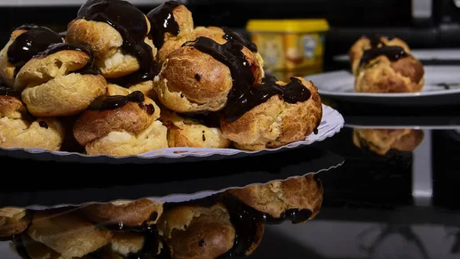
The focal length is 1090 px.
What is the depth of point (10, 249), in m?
0.54
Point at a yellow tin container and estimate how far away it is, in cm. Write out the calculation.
Pixel: (289, 43)
Edges: (250, 37), (324, 47)
Apparent span = √((324 - 250)² + (47 - 37)²) = 75 px
Actual span ≈ 9.4 cm
Distance = focal length × actual span / apparent span = 1090 × 9.4 / 75 = 136.6 cm
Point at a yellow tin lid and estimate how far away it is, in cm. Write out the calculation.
Pixel: (288, 26)
Edges: (246, 26), (328, 25)
Apparent span = √((328 - 246)² + (26 - 25)²) = 82 px
Actual span ≈ 10.3 cm
Distance = focal length × actual span / apparent span = 1090 × 10.3 / 82 = 136.9 cm
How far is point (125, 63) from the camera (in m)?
0.71
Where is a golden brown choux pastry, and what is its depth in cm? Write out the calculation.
Pixel: (204, 75)
Edges: (156, 93), (254, 56)
Apparent span = √((254 - 156)² + (93 - 56)²) = 105 px
Actual span ≈ 6.6 cm
Distance = focal length × actual span / apparent span = 1090 × 6.6 / 105 = 68.5 cm
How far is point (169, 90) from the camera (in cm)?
69.6
